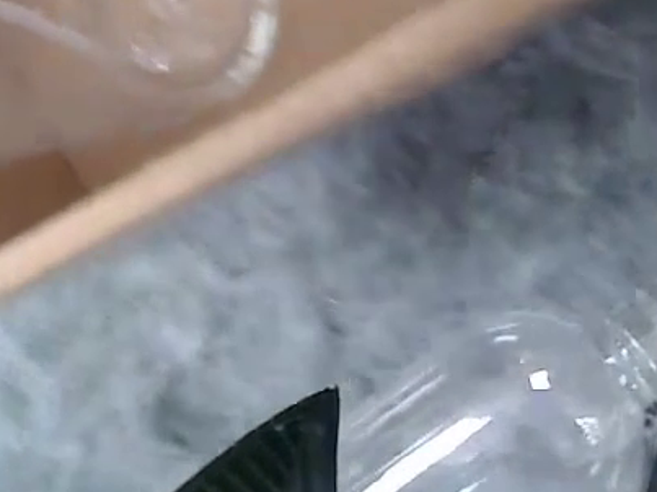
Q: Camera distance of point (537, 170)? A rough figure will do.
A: 15 centimeters
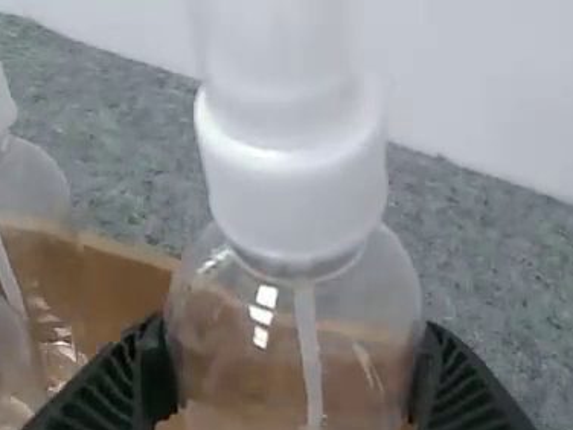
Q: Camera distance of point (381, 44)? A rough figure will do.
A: 33 centimeters
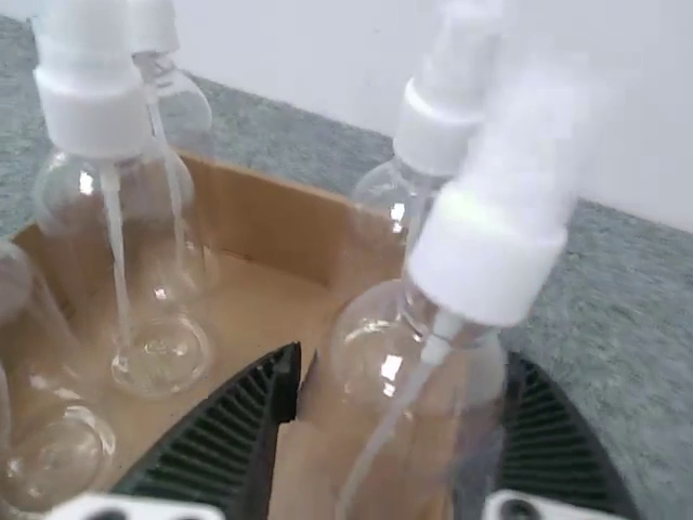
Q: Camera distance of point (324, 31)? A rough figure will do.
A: 39 centimeters
